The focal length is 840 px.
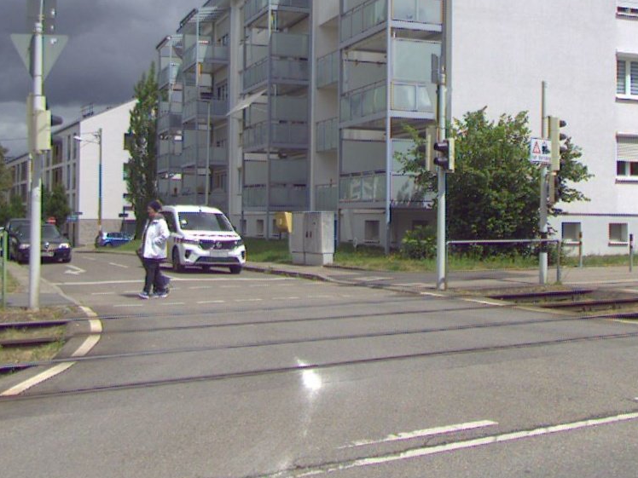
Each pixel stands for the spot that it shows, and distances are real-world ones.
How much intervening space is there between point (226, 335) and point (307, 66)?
28.1 meters

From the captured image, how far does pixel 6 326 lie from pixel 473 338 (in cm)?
560

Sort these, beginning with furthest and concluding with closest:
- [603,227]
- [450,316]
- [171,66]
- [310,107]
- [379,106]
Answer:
[171,66] → [310,107] → [603,227] → [379,106] → [450,316]

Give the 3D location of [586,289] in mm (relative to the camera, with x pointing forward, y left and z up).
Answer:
(16404, -5088, -910)

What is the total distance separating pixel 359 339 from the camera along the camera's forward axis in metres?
9.13

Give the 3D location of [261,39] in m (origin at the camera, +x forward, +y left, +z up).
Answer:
(39.18, 2.73, 9.06)

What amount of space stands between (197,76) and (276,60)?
20101 mm

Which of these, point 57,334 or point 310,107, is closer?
point 57,334

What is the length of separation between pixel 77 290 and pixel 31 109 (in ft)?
13.0

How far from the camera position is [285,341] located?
28.8 ft

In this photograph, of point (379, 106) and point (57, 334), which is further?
point (379, 106)

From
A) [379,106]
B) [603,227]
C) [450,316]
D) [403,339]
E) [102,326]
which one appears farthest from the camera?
[603,227]

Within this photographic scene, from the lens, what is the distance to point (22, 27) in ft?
38.9

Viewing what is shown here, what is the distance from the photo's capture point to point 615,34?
27.9m

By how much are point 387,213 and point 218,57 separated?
23.0 metres

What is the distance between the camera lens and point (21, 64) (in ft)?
38.7

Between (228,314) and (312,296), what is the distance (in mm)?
2667

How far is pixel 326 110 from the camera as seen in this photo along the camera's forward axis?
1428 inches

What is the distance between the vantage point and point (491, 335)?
30.8 ft

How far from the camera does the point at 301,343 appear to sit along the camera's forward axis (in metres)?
8.52

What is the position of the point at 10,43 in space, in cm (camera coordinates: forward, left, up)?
(1184, 446, 271)

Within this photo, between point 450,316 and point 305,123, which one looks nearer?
point 450,316

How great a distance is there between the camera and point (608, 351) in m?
8.44
